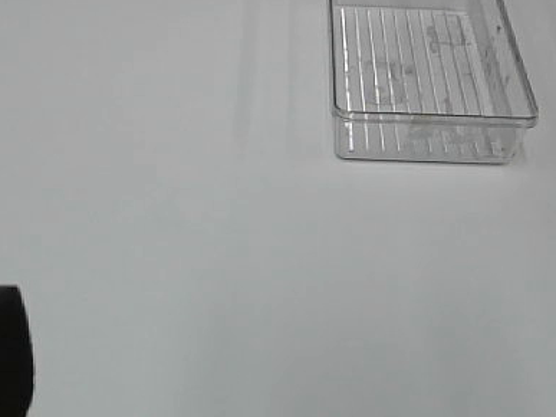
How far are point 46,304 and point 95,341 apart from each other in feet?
0.122

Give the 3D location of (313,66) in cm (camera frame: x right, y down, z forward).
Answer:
(2.7, -10.8, 53.2)

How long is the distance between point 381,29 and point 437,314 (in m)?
0.259

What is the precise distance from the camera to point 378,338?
1.297 feet

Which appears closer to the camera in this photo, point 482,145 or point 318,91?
point 482,145

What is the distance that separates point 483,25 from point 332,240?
0.759 ft

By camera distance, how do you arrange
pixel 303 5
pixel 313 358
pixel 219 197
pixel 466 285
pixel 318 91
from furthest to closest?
1. pixel 303 5
2. pixel 318 91
3. pixel 219 197
4. pixel 466 285
5. pixel 313 358

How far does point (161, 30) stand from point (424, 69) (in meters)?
0.207

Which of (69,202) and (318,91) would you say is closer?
(69,202)

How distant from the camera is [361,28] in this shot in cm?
56.4

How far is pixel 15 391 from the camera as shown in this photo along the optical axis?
0.392ft

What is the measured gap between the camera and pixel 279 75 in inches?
20.68

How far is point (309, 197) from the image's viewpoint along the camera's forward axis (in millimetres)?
456

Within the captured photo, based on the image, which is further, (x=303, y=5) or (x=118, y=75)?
(x=303, y=5)

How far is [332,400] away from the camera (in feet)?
1.224

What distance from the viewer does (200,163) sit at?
18.50 inches

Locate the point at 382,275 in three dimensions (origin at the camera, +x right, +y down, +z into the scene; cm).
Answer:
(6.2, 3.9, 42.1)

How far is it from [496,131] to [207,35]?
23.6 cm

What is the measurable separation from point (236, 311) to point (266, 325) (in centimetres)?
1.9

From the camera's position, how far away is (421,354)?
0.391 meters

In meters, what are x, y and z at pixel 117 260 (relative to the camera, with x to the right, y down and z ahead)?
(-0.093, 0.030, 0.422)

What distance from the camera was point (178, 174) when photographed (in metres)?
0.463

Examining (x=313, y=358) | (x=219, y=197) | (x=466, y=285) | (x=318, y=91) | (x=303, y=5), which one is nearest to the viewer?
(x=313, y=358)
